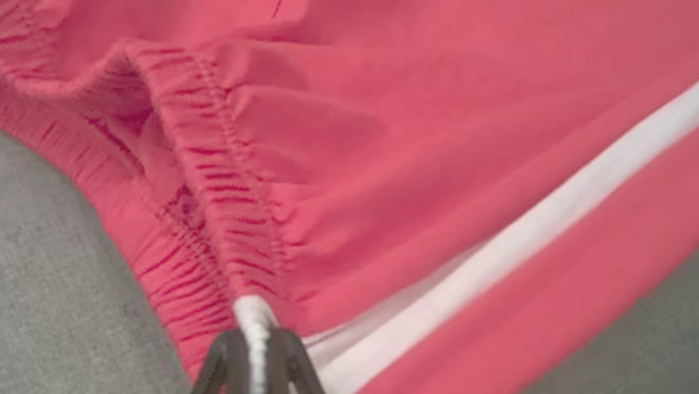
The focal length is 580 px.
What's the distance to the surface at (175,101) from the camera position? Use cm. Tell me briefly. Answer: Approximately 12.8 cm.
Tell me how far it is between the surface at (64,332) and the surface at (640,166). Use cm. Answer in a sentence. Answer: I'd say 15.6 cm.
In three-dimensional space, how far apart are the surface at (585,380) and the surface at (361,110)? Use cm. Answer in a sentence. Answer: It's about 12.6 cm.
Checking: how far is the surface at (199,20) from the surface at (287,217)? Use cm. Tell me briefly. Answer: Estimated: 10.0 cm.
